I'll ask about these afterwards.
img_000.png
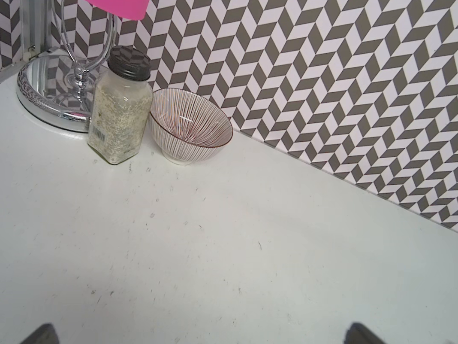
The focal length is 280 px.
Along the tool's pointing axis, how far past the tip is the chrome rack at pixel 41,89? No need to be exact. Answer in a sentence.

Only counting the approach direction, the chrome rack at pixel 41,89 is forward of the fingertip plane by 0.32 metres.

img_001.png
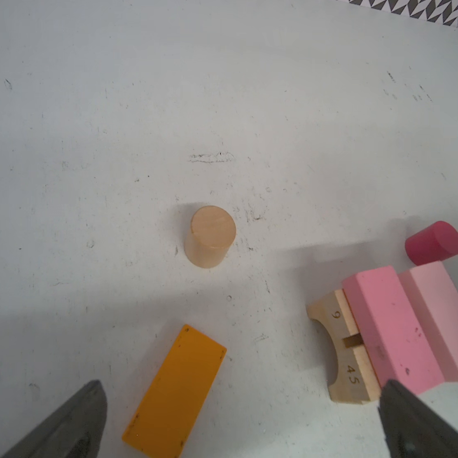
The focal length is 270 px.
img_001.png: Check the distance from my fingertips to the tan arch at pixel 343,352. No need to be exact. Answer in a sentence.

The gap from the gripper tips to the tan arch at pixel 343,352 is around 0.09 metres.

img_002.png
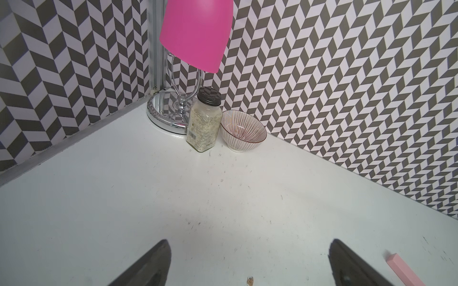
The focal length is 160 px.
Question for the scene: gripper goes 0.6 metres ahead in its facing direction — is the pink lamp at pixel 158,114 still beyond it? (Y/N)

N.

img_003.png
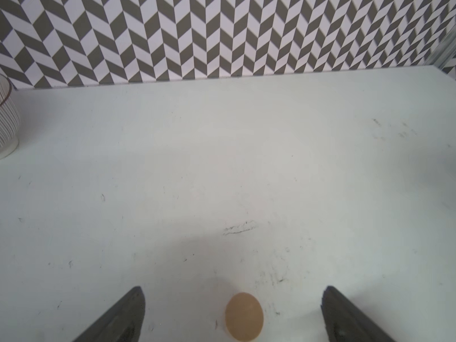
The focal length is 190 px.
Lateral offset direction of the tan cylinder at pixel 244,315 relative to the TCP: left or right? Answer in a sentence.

Compared with the jaws, the tan cylinder at pixel 244,315 is off to the right.

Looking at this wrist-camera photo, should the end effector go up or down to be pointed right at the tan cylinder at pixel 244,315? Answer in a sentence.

To aim directly at the tan cylinder at pixel 244,315, the end effector must shift, in its own camera frame, down.

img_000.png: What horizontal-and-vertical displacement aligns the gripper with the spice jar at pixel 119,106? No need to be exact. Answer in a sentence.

For the TCP to aim directly at the spice jar at pixel 119,106, the required in-plane correction is 0.07 metres to the left and 0.01 metres up.

